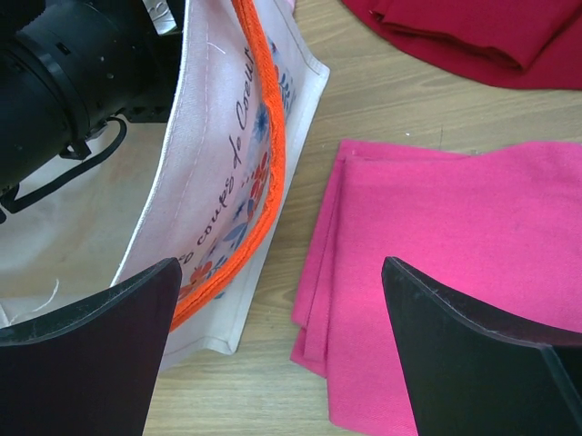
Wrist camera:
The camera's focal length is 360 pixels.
I'm trying to figure out the layout here. Is the canvas bag at [213, 186] on the left or the right of the pink cloth at [464, 218] in the photo?
Options: left | right
Answer: left
From the camera's viewpoint, does the pink cloth at [464, 218] sit closer or farther than the canvas bag at [213, 186]?
Options: closer | farther
Answer: farther
